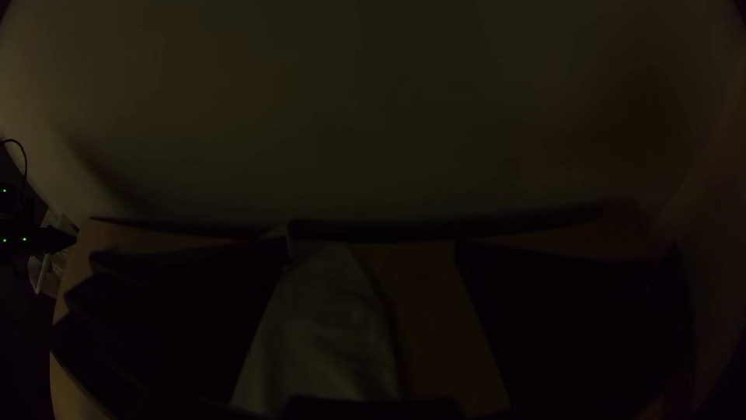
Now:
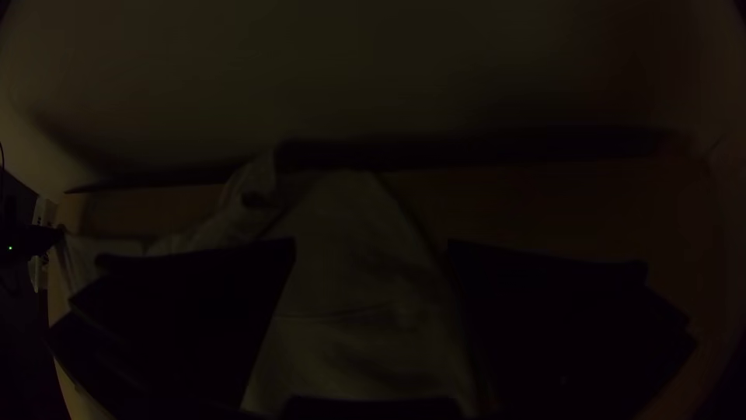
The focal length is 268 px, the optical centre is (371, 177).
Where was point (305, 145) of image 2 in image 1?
[310, 224]
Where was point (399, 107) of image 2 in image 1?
[366, 208]
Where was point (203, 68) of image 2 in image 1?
[255, 175]
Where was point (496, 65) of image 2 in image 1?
[419, 186]
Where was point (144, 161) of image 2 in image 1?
[190, 216]
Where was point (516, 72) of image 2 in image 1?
[433, 188]
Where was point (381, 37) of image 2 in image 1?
[353, 174]
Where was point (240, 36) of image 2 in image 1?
[280, 165]
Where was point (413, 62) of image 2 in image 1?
[371, 186]
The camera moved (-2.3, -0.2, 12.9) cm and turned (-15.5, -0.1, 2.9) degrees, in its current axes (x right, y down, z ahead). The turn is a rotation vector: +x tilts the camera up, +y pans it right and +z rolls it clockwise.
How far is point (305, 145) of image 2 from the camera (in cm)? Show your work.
Same point in image 1: (310, 224)
Lens distortion: small
With the camera's turn undone = (310, 224) rotated by (15.5, 0.1, -2.9) degrees = (312, 154)
Parallax in y = 154 − 145 = 9 px, too small to triangulate
Depth ≈ 20.7 cm
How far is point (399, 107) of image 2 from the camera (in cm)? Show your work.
Same point in image 1: (366, 208)
Lens distortion: small
With the camera's turn undone = (366, 208) rotated by (15.5, 0.1, -2.9) degrees = (366, 135)
Parallax in x = 366 − 399 = -33 px
Pixels from centre = 366 − 371 = -5 px
Depth = (focal length × move right − pixels from centre × move ahead) / parallax = (268 × (-2.3) − (-5) × 12.9) / (-33) = (-616.4 − (-64.5)) / (-33) = -551.9 / (-33) = 16.7 cm
